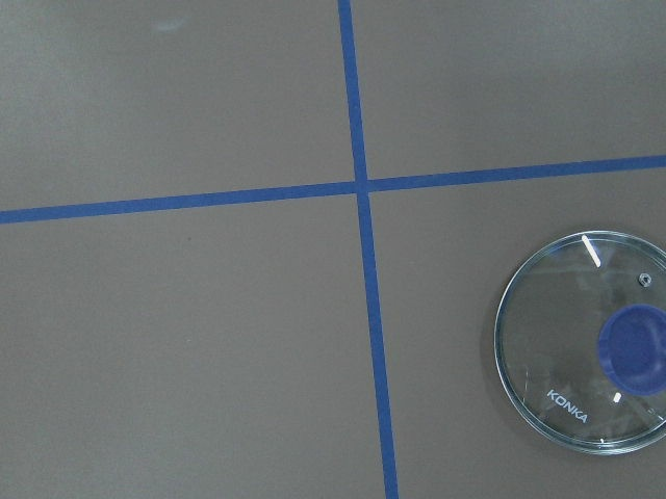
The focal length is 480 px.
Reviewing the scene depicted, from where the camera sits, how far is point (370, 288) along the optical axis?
39.1 cm

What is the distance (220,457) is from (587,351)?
1.007 ft

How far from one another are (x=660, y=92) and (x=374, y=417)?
0.362 m

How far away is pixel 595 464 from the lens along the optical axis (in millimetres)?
389

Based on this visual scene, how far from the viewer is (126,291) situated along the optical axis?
1.268 ft

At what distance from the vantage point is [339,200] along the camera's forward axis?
0.394 meters

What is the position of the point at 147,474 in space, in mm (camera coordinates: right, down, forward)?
(-146, 176, 380)

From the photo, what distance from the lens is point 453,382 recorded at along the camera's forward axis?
38.9cm

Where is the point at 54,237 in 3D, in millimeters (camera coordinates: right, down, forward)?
(-223, -11, 387)

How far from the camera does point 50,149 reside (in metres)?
0.391

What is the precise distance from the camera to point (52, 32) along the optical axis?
1.298ft

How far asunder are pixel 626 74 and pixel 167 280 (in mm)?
419

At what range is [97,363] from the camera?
38.3cm

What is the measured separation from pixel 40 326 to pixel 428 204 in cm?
32.7

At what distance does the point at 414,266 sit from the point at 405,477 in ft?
0.553

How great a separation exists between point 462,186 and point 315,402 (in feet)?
0.696

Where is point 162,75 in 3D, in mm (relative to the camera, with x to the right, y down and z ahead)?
(-140, -145, 396)

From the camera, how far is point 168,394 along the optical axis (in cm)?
38.3
